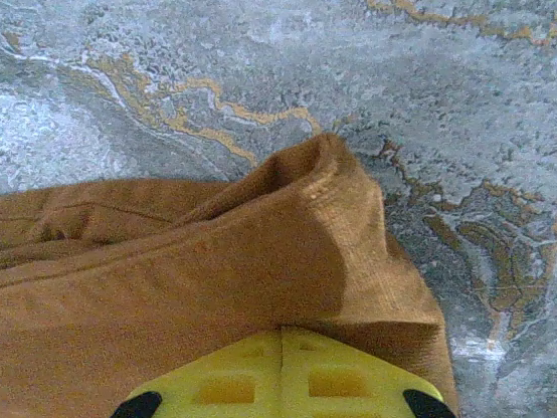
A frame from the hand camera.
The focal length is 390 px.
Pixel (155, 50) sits 0.097m from the camera.
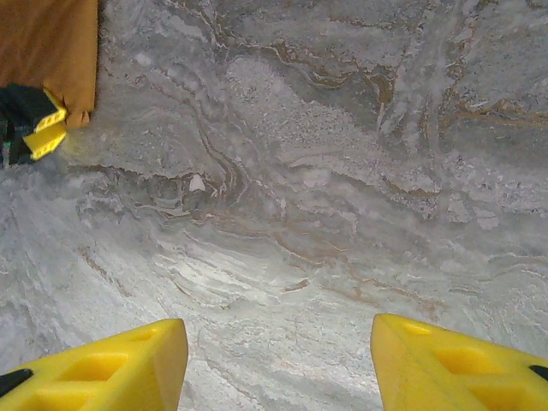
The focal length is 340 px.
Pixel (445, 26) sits 0.231m from the camera.
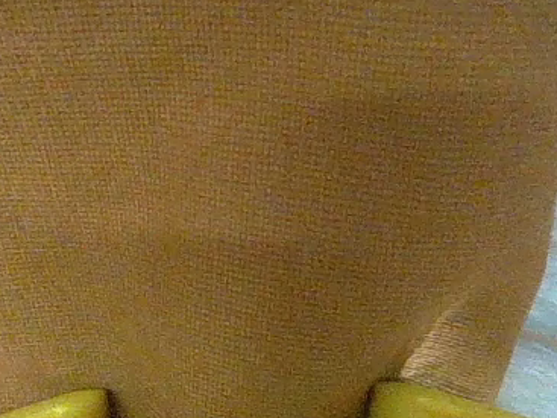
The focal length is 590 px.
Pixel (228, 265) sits 0.078m from the camera.
